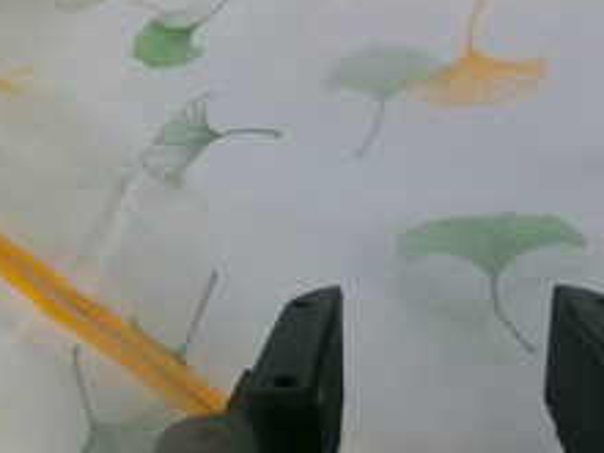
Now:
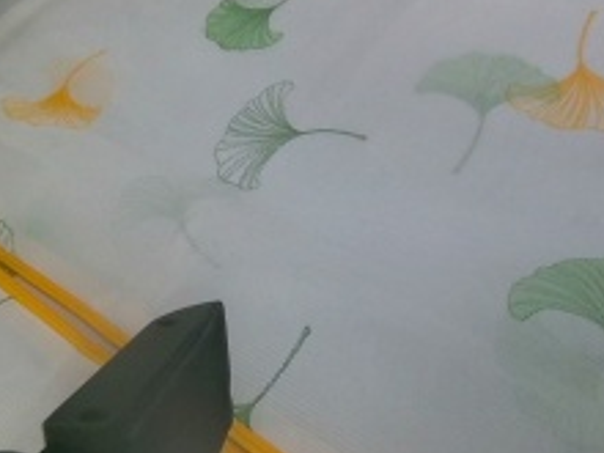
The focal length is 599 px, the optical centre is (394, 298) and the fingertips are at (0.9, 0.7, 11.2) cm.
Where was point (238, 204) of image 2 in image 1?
[168, 200]
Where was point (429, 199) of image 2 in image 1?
[335, 179]
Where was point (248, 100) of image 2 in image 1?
[174, 113]
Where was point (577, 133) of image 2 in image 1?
[466, 108]
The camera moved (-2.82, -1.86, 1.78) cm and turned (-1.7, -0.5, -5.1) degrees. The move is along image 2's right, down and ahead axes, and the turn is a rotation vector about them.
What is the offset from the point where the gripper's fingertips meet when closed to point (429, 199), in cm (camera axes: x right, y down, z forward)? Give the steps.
Match in image 1: (335, 179)
Lens distortion: small
Without the rotation = (335, 179) rotated by (1.7, 0.5, 5.1) degrees = (352, 156)
Parallax in x = 352 - 429 = -77 px
Pixels from centre = 352 - 394 = -42 px
Depth = (focal length * move right - pixels from centre * move ahead) / parallax = (599 * (-2.82) - (-42) * 1.78) / (-77) = (-1689.18 - (-74.76)) / (-77) = -1614.42 / (-77) = 21.0 cm
Right of the camera = (x - centre x) * depth / focal length = (429 - 394) * 21.0 / 599 = 1.2 cm
Down from the camera = (y - centre y) * depth / focal length = (199 - 298) * 21.0 / 599 = -3.5 cm
From the fingertips = (right, down, depth) - fingertips = (1.2, -3.5, 21.0) - (0.9, 0.7, 11.2) = (0.3, -4.2, 9.8) cm
Between the fingers? no
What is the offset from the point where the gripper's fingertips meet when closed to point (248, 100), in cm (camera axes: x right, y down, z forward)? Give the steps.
Match in image 1: (174, 113)
Lens distortion: small
Without the rotation = (174, 113) rotated by (1.7, 0.5, 5.1) degrees = (196, 75)
Parallax in x = 196 - 248 = -52 px
Pixels from centre = 196 - 394 = -198 px
Depth = (focal length * move right - pixels from centre * move ahead) / parallax = (599 * (-2.82) - (-198) * 1.78) / (-52) = (-1689.18 - (-352.44)) / (-52) = -1336.74 / (-52) = 25.7 cm
Right of the camera = (x - centre x) * depth / focal length = (248 - 394) * 25.7 / 599 = -6.3 cm
Down from the camera = (y - centre y) * depth / focal length = (100 - 298) * 25.7 / 599 = -8.5 cm
From the fingertips = (right, down, depth) - fingertips = (-6.3, -8.5, 25.7) - (0.9, 0.7, 11.2) = (-7.2, -9.2, 14.5) cm
Between the fingers? no
